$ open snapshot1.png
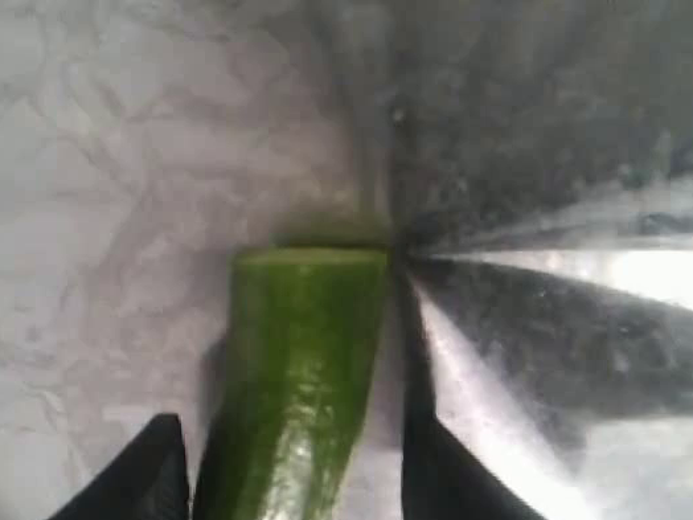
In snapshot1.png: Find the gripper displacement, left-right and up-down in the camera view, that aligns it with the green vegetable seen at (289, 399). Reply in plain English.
Aligning the claw with the green vegetable seen at (289, 399) in the gripper frame takes 0.1 inches left and 0.8 inches up.

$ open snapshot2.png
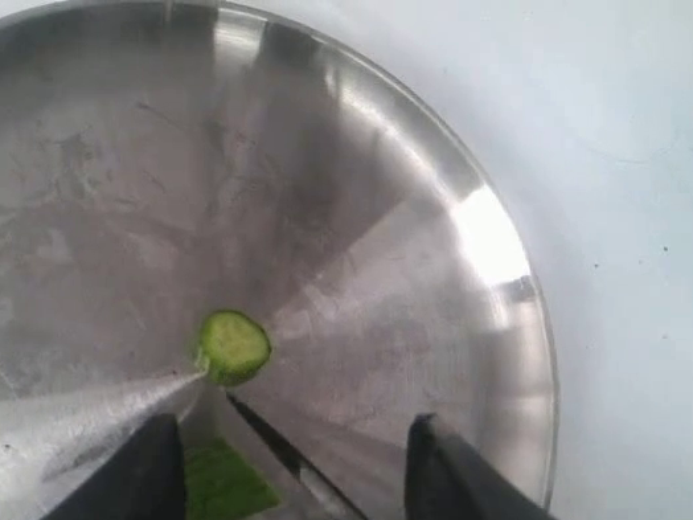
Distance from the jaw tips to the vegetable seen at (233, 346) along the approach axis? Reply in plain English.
Along the tool axis, the vegetable seen at (233, 346) sits beyond the tool tip by 3.4 inches.

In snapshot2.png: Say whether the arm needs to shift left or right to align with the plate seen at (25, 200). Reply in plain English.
Horizontally, the plate seen at (25, 200) is offset from the gripper to the left.

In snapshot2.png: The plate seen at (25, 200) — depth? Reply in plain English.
The distance from the camera to the plate seen at (25, 200) is 8.4 inches.

